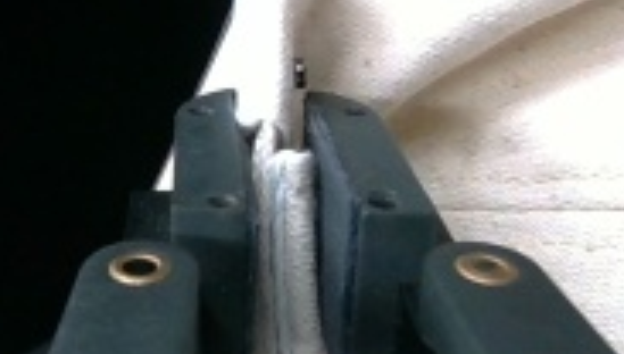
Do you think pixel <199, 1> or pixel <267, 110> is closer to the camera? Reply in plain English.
It looks like pixel <267, 110> is nearer.
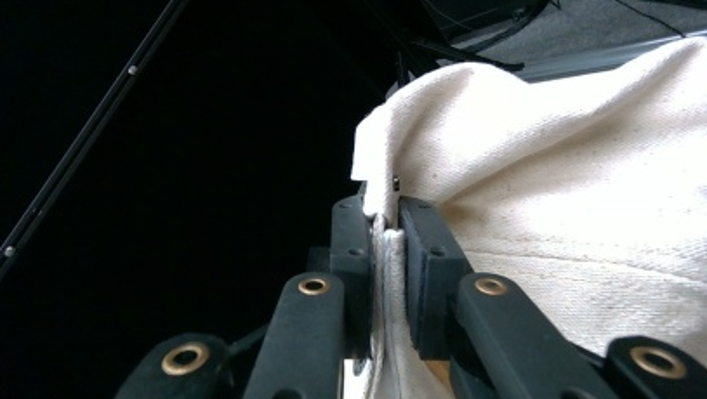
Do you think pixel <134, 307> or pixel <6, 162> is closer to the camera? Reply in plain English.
It looks like pixel <6, 162> is nearer.
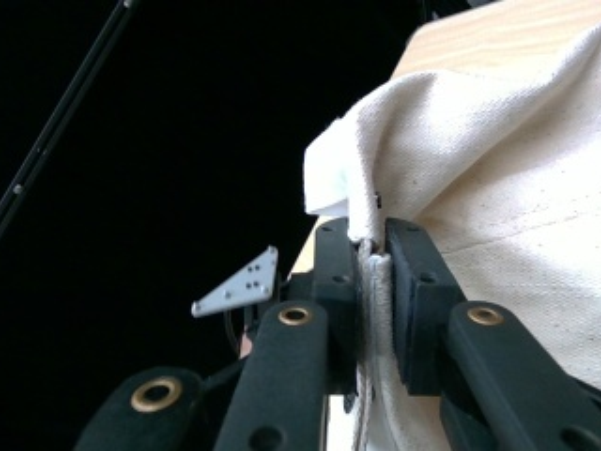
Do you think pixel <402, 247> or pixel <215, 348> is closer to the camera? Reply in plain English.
It looks like pixel <402, 247> is nearer.
